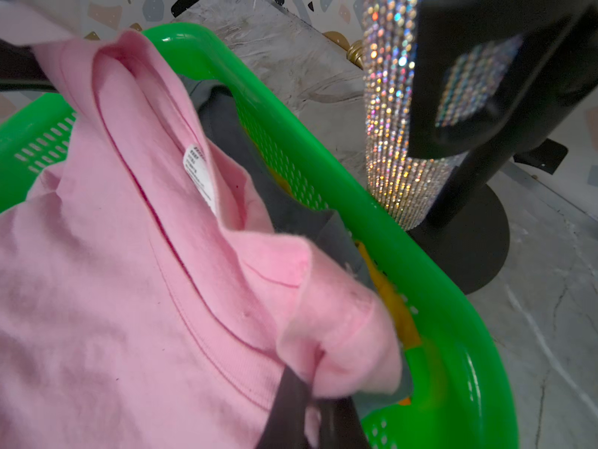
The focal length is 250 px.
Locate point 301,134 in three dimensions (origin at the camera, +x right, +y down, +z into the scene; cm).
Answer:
(0.2, -5.2, 15.6)

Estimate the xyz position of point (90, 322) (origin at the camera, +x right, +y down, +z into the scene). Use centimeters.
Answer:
(-12.2, 5.4, 15.6)

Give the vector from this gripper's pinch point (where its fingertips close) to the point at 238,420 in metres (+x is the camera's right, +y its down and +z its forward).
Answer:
(-0.033, 0.030, 0.017)

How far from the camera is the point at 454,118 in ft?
0.210

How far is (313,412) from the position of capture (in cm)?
7.3

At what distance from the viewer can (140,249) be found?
15.6 cm

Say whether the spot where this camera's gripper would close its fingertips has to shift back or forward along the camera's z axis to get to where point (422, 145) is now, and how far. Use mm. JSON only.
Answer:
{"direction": "back", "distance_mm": 24}

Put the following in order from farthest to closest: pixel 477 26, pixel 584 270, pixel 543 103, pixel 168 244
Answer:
pixel 584 270 → pixel 168 244 → pixel 543 103 → pixel 477 26

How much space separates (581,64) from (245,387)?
0.151 metres

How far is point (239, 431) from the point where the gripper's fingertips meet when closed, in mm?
50

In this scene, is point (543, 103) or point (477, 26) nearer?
point (477, 26)

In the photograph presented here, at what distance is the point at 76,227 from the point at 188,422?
145mm

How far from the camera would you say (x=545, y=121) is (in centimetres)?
7.6

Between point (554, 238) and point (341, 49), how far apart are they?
0.295 m

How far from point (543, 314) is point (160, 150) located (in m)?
0.272

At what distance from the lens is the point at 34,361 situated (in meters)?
0.143

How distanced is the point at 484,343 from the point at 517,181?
179 mm

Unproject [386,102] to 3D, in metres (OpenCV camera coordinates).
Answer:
(0.025, -0.032, 0.070)

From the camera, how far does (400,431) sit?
0.138 m

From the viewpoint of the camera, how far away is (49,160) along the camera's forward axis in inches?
9.34

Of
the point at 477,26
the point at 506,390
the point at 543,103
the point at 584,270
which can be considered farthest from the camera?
the point at 584,270

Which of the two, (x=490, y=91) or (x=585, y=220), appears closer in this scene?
(x=490, y=91)

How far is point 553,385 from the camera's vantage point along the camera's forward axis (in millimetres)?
160

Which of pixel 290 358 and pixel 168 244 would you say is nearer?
pixel 290 358

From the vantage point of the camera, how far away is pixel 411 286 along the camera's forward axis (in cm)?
12.0

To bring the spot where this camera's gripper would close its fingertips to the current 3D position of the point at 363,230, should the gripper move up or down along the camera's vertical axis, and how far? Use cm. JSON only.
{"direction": "up", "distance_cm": 4.7}

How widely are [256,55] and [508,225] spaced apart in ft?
1.115
